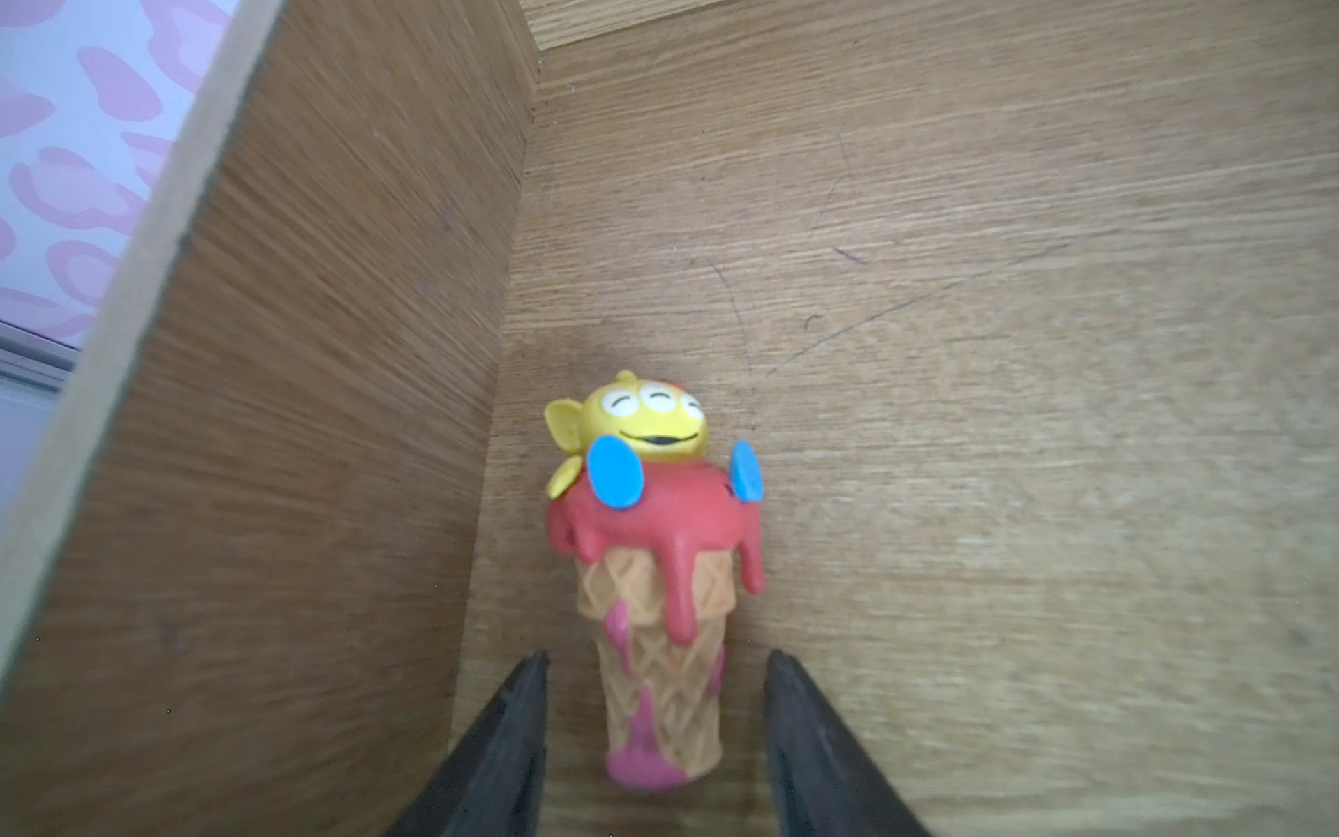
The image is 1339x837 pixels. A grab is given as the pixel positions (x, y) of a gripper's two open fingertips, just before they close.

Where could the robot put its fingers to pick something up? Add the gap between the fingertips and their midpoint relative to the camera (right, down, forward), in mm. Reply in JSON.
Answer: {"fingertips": [[540, 581], [829, 525]], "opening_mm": 62, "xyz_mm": [5, 27, 99]}

